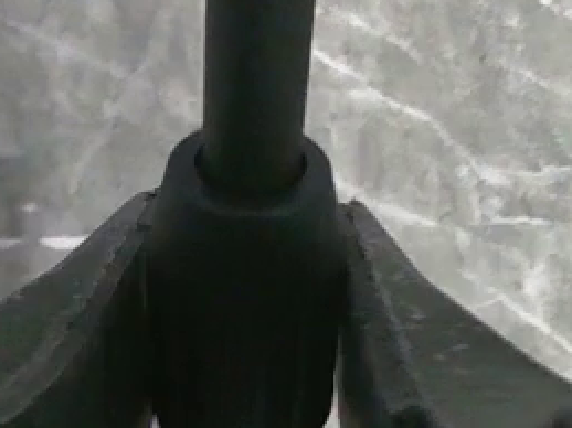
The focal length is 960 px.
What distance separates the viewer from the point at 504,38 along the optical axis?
283 millimetres

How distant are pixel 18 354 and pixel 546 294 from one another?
0.223 m

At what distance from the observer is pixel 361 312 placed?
10.2 cm

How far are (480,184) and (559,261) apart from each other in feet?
0.115

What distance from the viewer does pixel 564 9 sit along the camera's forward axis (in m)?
0.291

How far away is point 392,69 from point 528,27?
0.163ft

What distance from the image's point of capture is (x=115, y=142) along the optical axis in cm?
24.2

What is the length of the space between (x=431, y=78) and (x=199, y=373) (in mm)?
173

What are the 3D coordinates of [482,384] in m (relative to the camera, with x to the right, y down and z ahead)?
(0.016, 0.014, 0.080)

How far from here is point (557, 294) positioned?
287 mm

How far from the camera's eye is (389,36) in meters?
0.270

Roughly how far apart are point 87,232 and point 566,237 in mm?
143

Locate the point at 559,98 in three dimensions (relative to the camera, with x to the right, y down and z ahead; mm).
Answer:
(84, -36, 290)

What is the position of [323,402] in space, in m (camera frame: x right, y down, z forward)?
(0.005, 0.024, 0.128)

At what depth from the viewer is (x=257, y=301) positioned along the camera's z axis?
0.116m

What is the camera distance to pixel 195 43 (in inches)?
9.82

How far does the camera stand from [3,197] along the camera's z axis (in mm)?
232
